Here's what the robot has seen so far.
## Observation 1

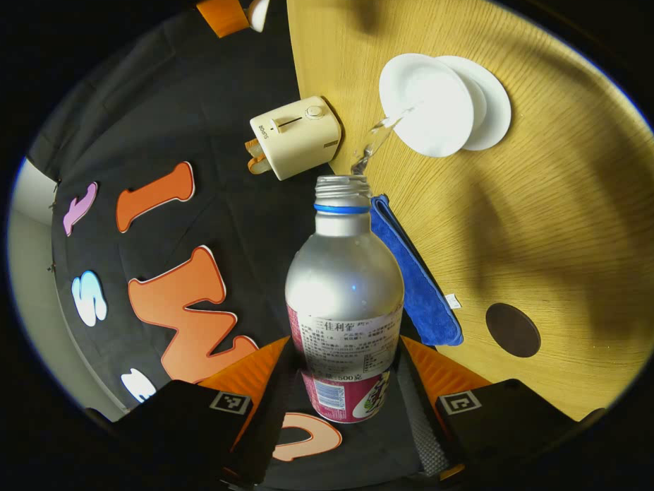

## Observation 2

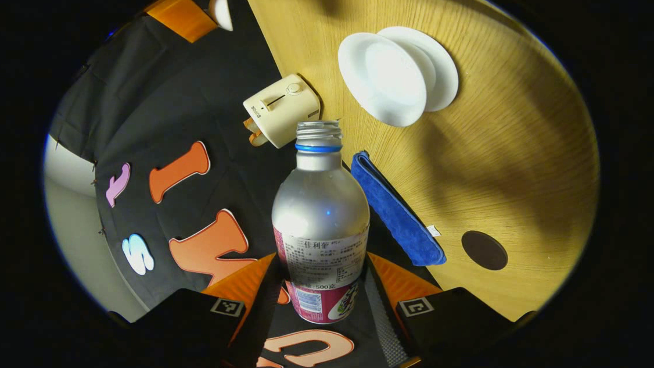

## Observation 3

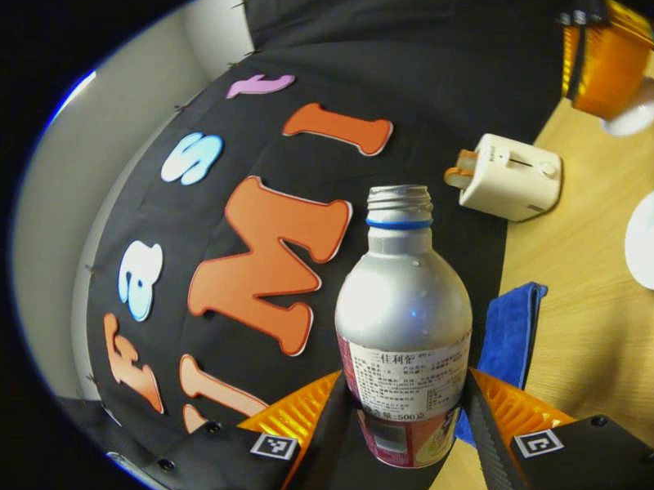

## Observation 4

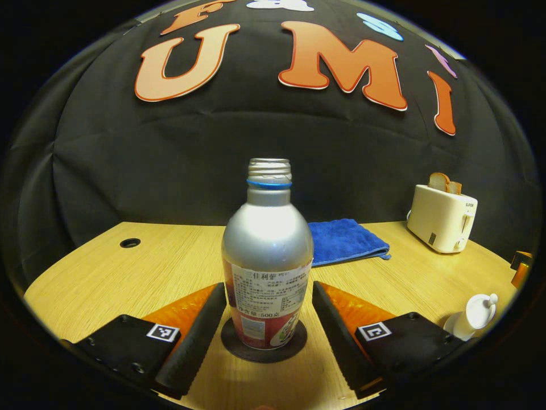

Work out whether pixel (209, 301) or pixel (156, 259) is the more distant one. pixel (156, 259)
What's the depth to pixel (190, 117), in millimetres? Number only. 310
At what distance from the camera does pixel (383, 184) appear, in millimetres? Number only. 398
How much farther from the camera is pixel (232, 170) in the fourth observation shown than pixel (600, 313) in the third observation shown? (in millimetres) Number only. 220
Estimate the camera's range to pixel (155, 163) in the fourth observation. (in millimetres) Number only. 349
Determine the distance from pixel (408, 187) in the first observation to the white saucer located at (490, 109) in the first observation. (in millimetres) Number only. 197
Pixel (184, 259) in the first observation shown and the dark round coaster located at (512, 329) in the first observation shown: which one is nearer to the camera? dark round coaster located at (512, 329) in the first observation shown
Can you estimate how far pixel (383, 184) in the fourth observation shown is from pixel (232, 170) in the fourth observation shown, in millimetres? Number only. 362
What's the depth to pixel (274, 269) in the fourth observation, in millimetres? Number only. 80
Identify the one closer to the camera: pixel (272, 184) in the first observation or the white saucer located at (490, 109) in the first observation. white saucer located at (490, 109) in the first observation
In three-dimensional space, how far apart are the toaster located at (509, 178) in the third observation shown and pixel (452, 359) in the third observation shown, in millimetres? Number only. 382
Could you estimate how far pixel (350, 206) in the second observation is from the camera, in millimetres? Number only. 95
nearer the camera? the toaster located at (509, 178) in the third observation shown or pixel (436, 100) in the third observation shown toaster located at (509, 178) in the third observation shown
